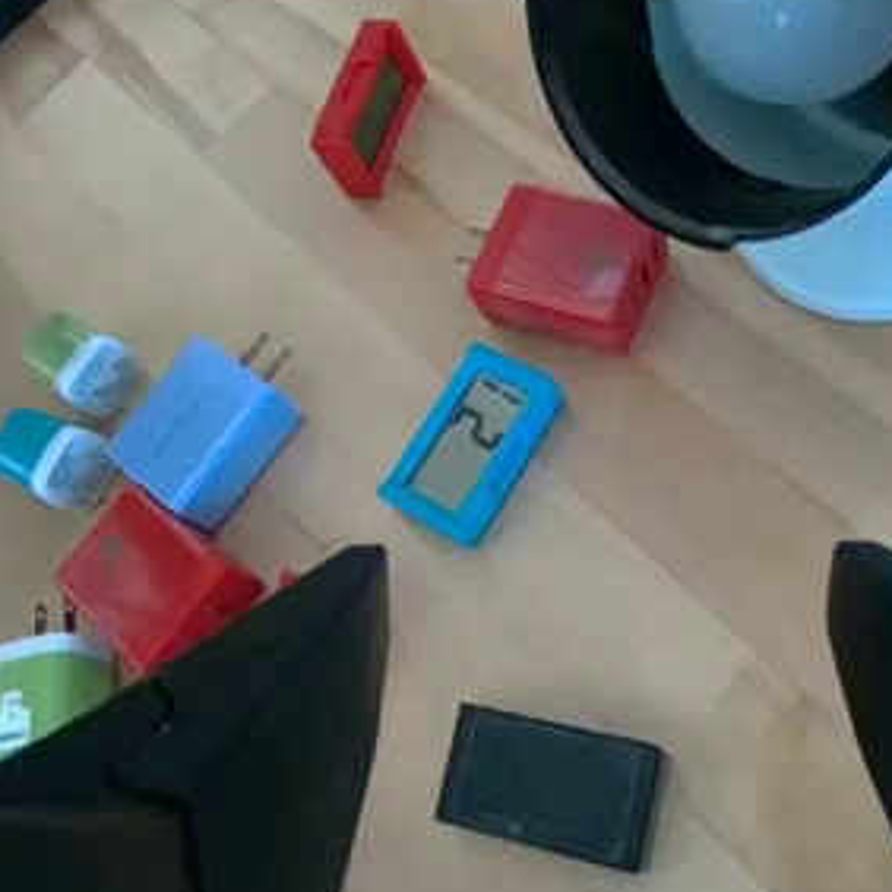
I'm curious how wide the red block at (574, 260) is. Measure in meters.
0.06 meters.
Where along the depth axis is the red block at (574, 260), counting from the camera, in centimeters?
35 centimeters.
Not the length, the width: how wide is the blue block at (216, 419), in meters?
0.05 meters.
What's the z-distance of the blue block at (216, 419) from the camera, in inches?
14 inches.
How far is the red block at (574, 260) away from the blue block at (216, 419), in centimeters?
14 centimeters.
